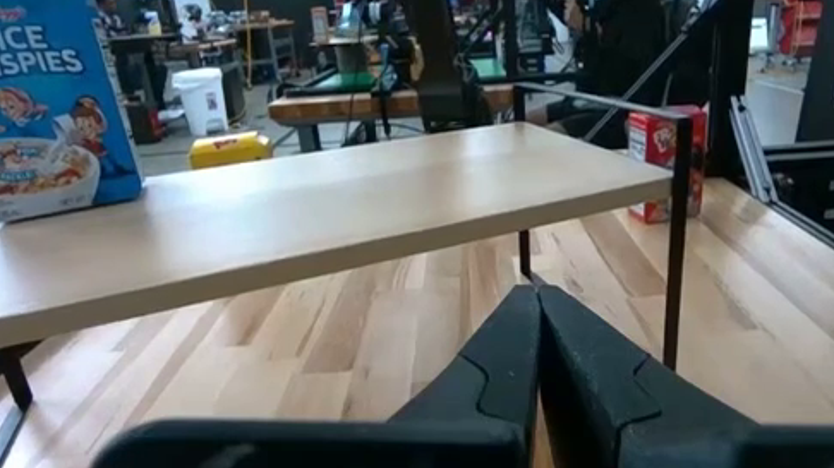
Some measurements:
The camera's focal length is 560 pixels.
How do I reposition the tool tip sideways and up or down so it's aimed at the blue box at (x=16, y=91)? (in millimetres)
Before approaching the blue box, the arm must first move 264 mm to the left and 18 mm up.
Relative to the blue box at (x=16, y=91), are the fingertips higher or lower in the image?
The fingertips are lower in the image.
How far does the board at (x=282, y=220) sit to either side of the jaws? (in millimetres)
To line the gripper up with the board, it needs to move 119 mm to the left.
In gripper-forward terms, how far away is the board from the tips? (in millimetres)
To be level with the board, the gripper must still advance 173 mm.
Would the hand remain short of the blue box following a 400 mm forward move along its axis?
No
